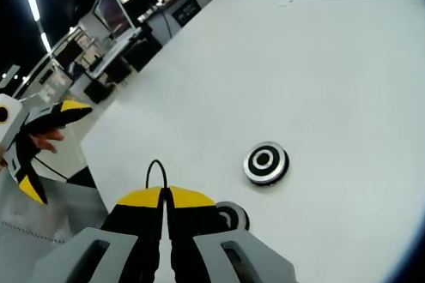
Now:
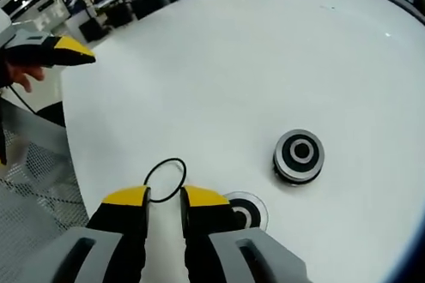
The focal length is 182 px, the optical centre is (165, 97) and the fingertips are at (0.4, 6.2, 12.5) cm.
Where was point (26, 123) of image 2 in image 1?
[63, 191]
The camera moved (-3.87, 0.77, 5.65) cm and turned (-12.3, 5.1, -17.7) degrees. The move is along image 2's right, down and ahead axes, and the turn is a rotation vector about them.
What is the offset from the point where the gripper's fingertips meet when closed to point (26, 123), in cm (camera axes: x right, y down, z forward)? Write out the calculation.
Match in image 1: (63, 191)
Lens distortion: too large to triangulate
Depth by eye ≈ 20.9 cm
Right of the camera ≈ -20.6 cm
Down from the camera ≈ 3.7 cm
From the fingertips = (right, down, depth) - fingertips = (-20.6, 3.7, 20.9) - (0.4, 6.2, 12.5) = (-21.0, -2.5, 8.4) cm
Would closing now pinch that exact spot? no
